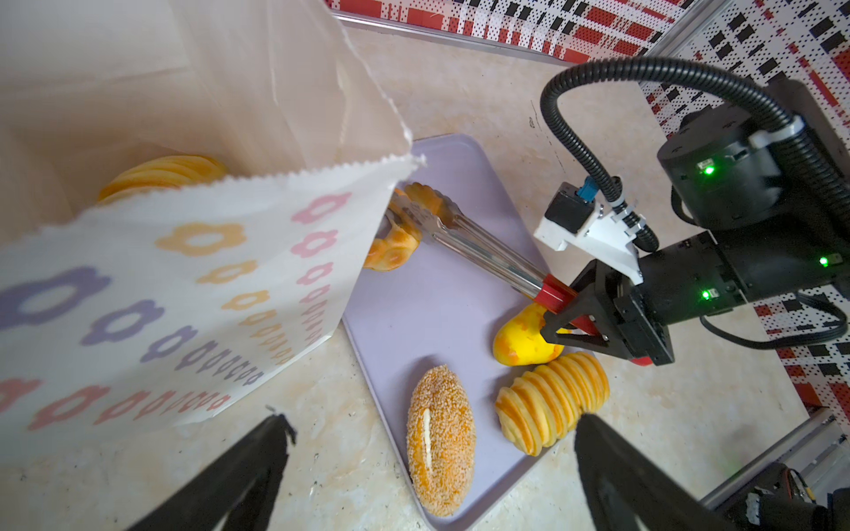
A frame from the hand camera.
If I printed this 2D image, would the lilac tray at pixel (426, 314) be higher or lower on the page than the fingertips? Higher
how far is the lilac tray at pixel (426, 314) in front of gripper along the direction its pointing 8.5 inches
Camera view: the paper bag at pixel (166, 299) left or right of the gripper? Left
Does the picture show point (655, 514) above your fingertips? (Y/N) N
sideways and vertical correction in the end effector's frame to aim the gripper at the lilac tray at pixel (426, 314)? 0.1 inches to the left / 4.4 inches down
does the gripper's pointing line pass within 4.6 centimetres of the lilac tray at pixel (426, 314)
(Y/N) N
